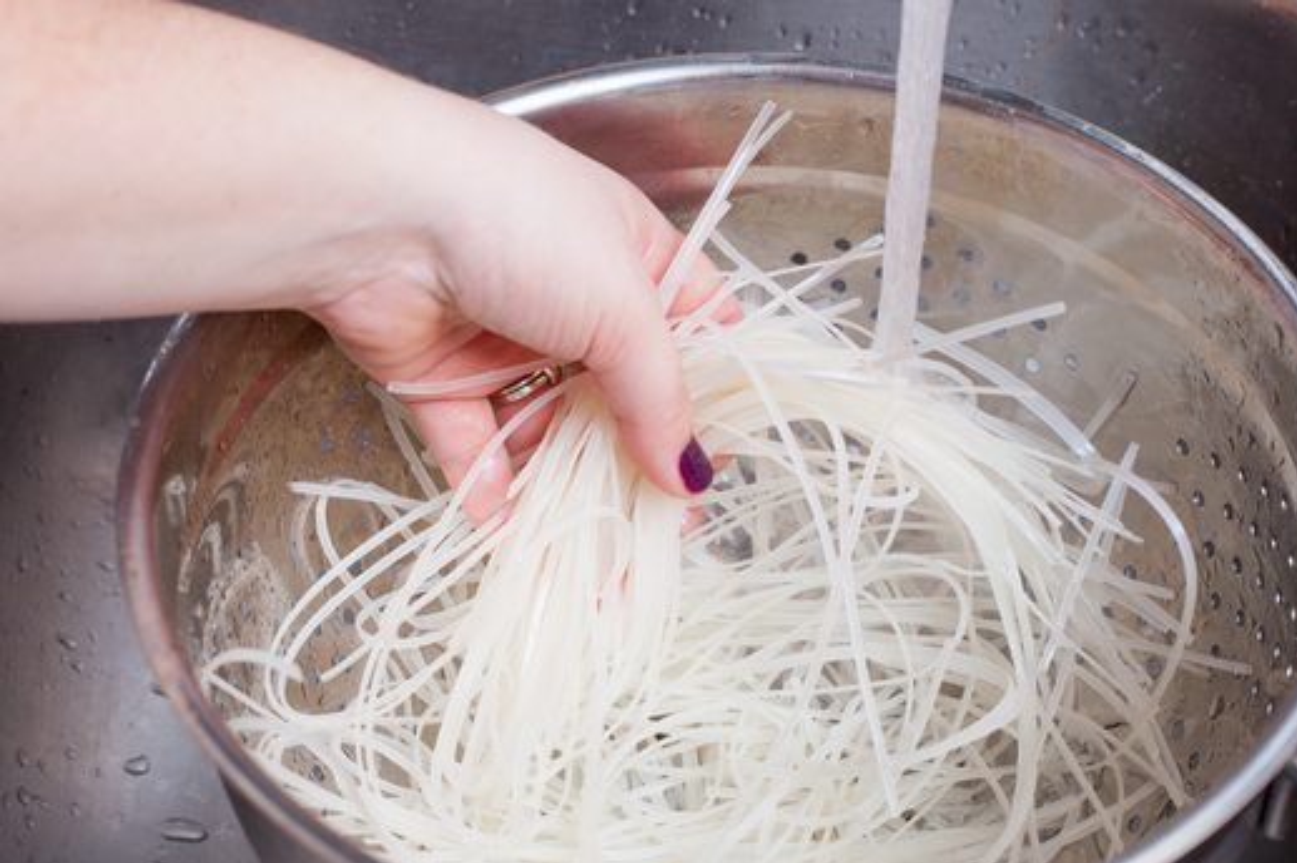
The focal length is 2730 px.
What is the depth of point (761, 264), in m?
0.776
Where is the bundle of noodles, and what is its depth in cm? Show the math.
Position in the image: (746, 645)
Opposite edges: (234, 721), (1190, 585)
Span in pixels = sqrt((1190 - 234)^2 + (721 - 585)^2) = 966 px
Real span ≈ 25.6 cm
Depth = focal length * real span / span in pixels = 2730 * 25.6 / 966 = 72.3 cm
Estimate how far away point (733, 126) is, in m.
0.732
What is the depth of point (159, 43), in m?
0.595
